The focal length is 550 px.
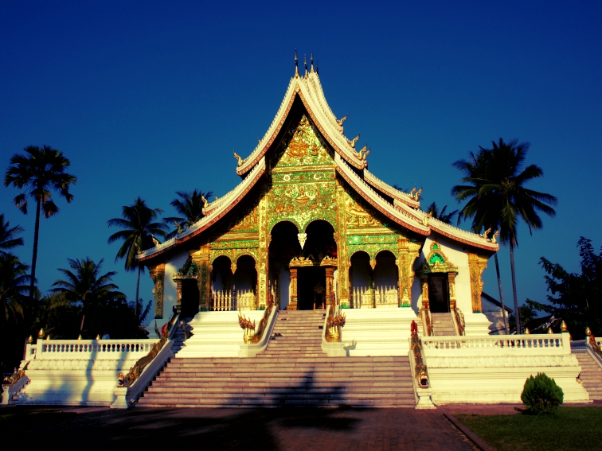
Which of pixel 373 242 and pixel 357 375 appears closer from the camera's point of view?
pixel 357 375

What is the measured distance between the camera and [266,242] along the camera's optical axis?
19438 millimetres

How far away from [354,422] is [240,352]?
582cm

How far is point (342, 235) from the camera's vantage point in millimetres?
19266

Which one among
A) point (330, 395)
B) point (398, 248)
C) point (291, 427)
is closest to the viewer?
point (291, 427)

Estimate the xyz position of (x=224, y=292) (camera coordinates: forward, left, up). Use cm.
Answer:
(2120, 294, -256)

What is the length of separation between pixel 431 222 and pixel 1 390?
14.7 metres

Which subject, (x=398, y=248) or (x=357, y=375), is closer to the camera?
(x=357, y=375)

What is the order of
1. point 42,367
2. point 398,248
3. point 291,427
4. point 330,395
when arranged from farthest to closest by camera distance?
point 398,248
point 42,367
point 330,395
point 291,427

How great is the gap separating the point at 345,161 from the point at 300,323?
6243mm

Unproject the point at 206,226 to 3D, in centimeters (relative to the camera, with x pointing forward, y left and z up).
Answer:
(1914, 326, -3)

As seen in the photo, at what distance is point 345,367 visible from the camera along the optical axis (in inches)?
539

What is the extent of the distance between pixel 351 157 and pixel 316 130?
1.90 meters

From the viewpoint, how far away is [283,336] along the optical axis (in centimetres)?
1641

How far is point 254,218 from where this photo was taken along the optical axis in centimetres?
1986

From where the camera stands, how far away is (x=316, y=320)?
688 inches

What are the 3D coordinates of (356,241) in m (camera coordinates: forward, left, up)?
(19.17, -1.91, -0.55)

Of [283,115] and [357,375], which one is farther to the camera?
[283,115]

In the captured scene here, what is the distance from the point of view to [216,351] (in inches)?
635

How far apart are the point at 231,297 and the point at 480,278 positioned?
8885 millimetres

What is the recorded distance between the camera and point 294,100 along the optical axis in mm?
20375

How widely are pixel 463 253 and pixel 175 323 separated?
404 inches

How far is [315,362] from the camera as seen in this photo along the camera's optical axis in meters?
14.2
